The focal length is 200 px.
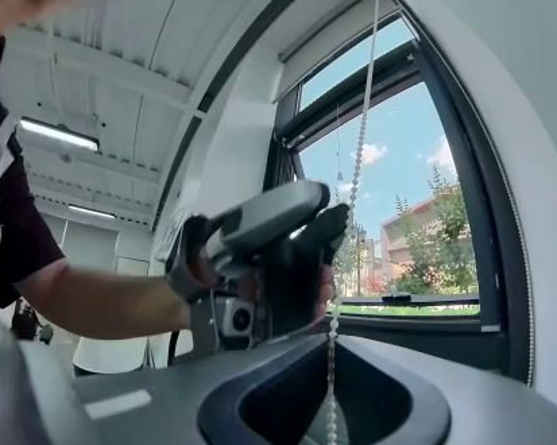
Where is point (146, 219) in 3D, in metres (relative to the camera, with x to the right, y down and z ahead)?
(-3.428, -0.126, 5.142)

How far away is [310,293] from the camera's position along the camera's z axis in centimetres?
16.7

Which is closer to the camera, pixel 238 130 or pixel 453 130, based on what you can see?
pixel 453 130

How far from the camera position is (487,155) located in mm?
227

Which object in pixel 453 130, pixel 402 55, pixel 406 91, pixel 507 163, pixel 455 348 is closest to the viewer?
pixel 507 163

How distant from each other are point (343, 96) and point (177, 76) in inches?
67.96

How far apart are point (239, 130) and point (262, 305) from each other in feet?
2.707

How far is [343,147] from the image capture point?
733 millimetres

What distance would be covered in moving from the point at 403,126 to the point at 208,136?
5.328ft

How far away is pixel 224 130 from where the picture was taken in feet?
2.665

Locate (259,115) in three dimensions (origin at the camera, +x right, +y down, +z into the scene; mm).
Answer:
(-104, -500, 933)

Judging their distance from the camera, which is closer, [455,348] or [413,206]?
[455,348]

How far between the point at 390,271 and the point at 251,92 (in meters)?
1.003

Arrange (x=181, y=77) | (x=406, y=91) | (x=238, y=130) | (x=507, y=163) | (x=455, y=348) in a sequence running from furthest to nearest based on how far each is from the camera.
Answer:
(x=181, y=77) → (x=238, y=130) → (x=406, y=91) → (x=455, y=348) → (x=507, y=163)

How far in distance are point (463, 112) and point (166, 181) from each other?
349.5 cm

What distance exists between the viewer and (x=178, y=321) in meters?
0.205

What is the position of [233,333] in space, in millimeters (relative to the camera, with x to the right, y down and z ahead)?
(-38, 86, 151)

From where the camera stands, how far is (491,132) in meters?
0.219

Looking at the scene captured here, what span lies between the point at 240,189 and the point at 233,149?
172 millimetres

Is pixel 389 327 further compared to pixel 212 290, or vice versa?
pixel 389 327

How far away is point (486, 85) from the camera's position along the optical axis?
0.225m

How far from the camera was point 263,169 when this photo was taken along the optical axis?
2.878 feet

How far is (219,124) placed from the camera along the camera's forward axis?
0.843 m
